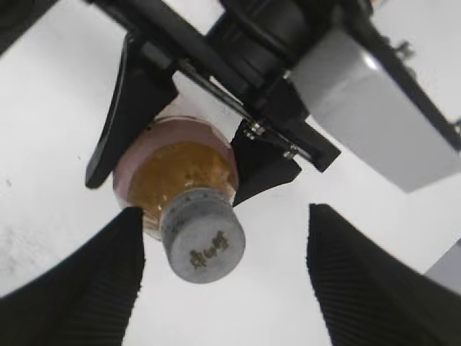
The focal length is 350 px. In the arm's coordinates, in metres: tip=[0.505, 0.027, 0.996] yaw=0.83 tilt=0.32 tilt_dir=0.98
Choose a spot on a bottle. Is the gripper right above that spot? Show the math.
Bottle: at (180, 169)
Spot straight below the gripper: (217, 215)
Gap right in the picture ≈ -0.007 m
Gap up in the picture ≈ 0.006 m
Picture right, in the arm's axes = (cos(yaw), sin(yaw)) = (cos(0.83), sin(0.83)) = (0.675, 0.738)
Picture up, in the arm's axes = (-sin(yaw), cos(yaw)) = (-0.738, 0.675)
Move = gap right × picture right + gap up × picture up = -0.007 × (0.675, 0.738) + 0.006 × (-0.738, 0.675) = (-0.009, -0.001) m
Goal = tip + move = (0.505, 0.027) + (-0.009, -0.001) = (0.496, 0.026) m
Distance to move = √((-0.009)² + (-0.001)²) = 0.009 m
Lined up (within 0.02 m)? 0.009 < 0.02, so yes
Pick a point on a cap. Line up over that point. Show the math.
Cap: at (203, 234)
Spot straight below the gripper: (217, 215)
Gap right in the picture ≈ -0.007 m
Gap up in the picture ≈ -0.005 m
Picture right, in the arm's axes = (cos(yaw), sin(yaw)) = (cos(0.83), sin(0.83)) = (0.675, 0.738)
Picture up, in the arm's axes = (-sin(yaw), cos(yaw)) = (-0.738, 0.675)
Move = gap right × picture right + gap up × picture up = -0.007 × (0.675, 0.738) + (-0.005) × (-0.738, 0.675) = (-0.001, -0.009) m
Goal = tip + move = (0.505, 0.027) + (-0.001, -0.009) = (0.504, 0.018) m
Distance to move = √((-0.001)² + (-0.009)²) = 0.009 m
Already lined up (within 0.02 m)? 0.009 < 0.02, so yes
